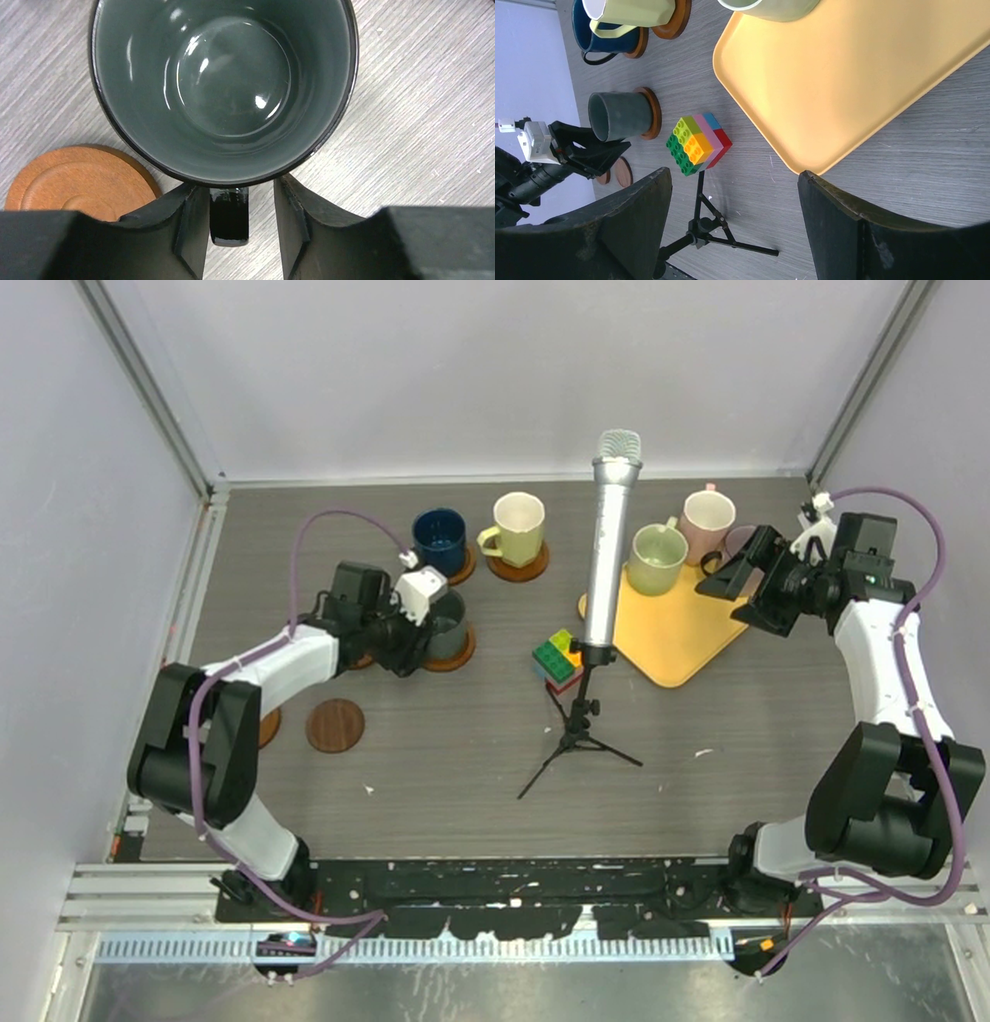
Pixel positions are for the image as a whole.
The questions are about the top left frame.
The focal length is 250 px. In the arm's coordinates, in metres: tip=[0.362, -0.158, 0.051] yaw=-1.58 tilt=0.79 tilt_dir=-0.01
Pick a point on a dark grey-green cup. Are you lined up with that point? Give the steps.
Dark grey-green cup: at (224, 87)
Spot straight below the gripper: (242, 171)
Offset right in the image ≈ -0.011 m
Offset up in the image ≈ 0.051 m
Image right, in the arm's axes = (cos(yaw), sin(yaw)) = (cos(-1.58), sin(-1.58)) = (-0.009, -1.000)
Image up, in the arm's axes = (-sin(yaw), cos(yaw)) = (1.000, -0.009)
Move = offset right · image right + offset up · image up = -0.011 · (-0.009, -1.000) + 0.051 · (1.000, -0.009) = (0.051, 0.011) m
New position = tip + move = (0.362, -0.158) + (0.051, 0.011) = (0.413, -0.147) m
Distance to move = √(0.051² + 0.011²) = 0.052 m
Lined up (within 0.02 m)? 0.052 ≥ 0.02, so no
